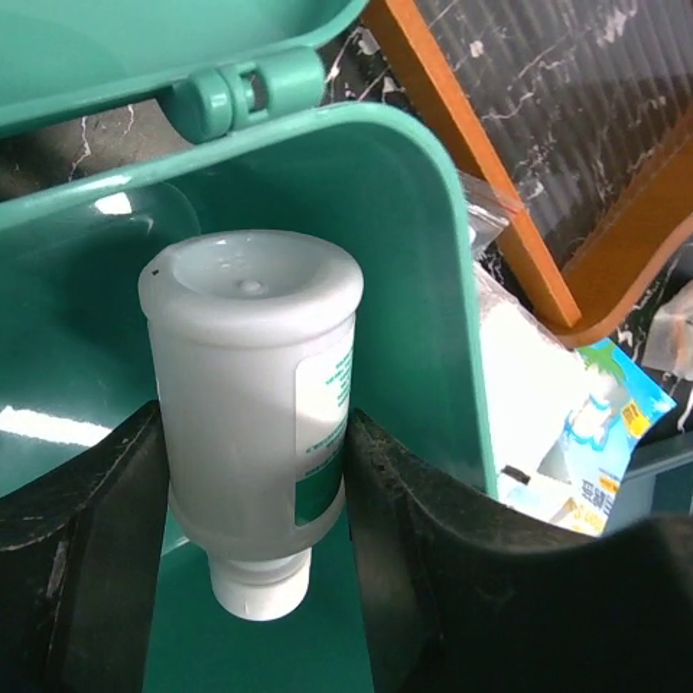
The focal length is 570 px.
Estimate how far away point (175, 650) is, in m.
0.182
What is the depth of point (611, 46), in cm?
27.8
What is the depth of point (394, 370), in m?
0.135
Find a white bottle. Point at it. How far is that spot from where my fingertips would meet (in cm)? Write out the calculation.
Where the fingertips would meet: pixel (256, 422), depth ≈ 14.9 cm
White bottle: pixel (250, 309), depth ≈ 9.9 cm
Ahead = object depth − fingertip depth = 9.9 − 14.9 = -5.0 cm
Right of the fingertips ≈ -0.1 cm
Down from the fingertips ≈ -2.6 cm
Distance = √(ahead² + right² + down²) = √((-5.0)² + (-0.1)² + (-2.6)²) = 5.6 cm
